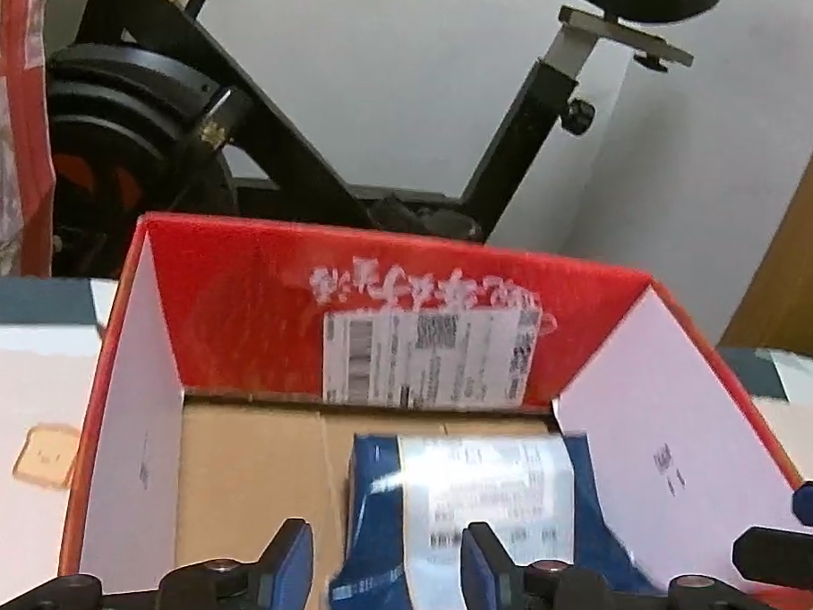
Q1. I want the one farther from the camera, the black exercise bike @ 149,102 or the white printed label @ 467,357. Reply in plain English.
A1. Comparing the black exercise bike @ 149,102 with the white printed label @ 467,357, the object at greater depth is the black exercise bike.

